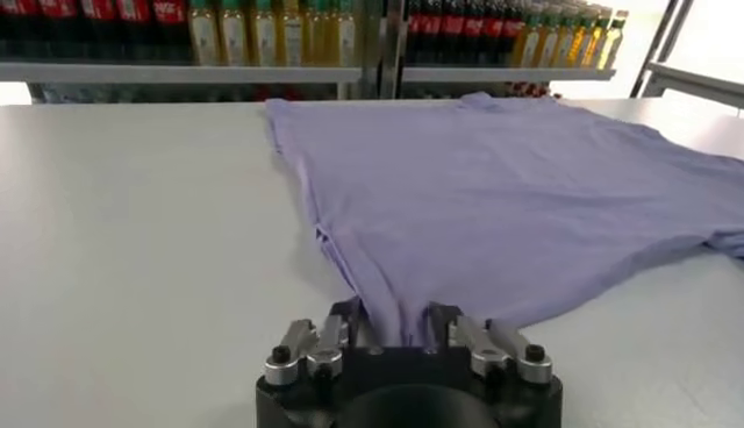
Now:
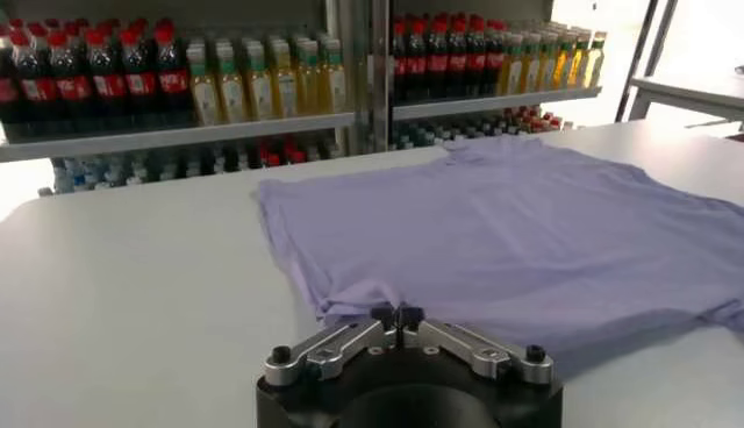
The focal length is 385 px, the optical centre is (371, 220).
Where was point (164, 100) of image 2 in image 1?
[158, 31]
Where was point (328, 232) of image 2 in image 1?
[338, 165]
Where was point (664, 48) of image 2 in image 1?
[678, 38]
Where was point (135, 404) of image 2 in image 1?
[108, 317]
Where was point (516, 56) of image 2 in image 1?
[534, 27]
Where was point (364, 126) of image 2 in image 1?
[370, 84]
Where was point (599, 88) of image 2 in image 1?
[613, 72]
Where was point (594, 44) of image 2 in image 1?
[614, 24]
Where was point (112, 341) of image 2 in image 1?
[84, 250]
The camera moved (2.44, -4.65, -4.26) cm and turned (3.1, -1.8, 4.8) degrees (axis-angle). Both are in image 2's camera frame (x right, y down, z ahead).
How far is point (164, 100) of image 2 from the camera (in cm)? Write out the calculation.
Match in image 1: (158, 31)
Lens distortion: small
With the camera's turn undone = (158, 31) rotated by (-3.1, 1.8, -4.8) degrees = (165, 76)
Disparity in y = 76 − 100 = -24 px
Pixels from centre = 76 − 220 = -144 px
Depth = (focal length × move down − pixels from centre × move ahead) ÷ disparity = (385 × (-4.65) − (-144) × (-4.26)) ÷ (-24) = (-1790.25 − 613.44) ÷ (-24) = -2403.69 ÷ (-24) = 100.2 cm
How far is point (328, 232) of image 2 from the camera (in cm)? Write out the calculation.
Match in image 1: (338, 165)
Lens distortion: small
With the camera's turn undone = (338, 165) rotated by (-3.1, 1.8, -4.8) degrees = (347, 189)
Disparity in y = 189 − 232 = -43 px
Pixels from centre = 189 − 220 = -31 px
Depth = (focal length × move down − pixels from centre × move ahead) ÷ disparity = (385 × (-4.65) − (-31) × (-4.26)) ÷ (-43) = (-1790.25 − 132.06) ÷ (-43) = -1922.31 ÷ (-43) = 44.7 cm
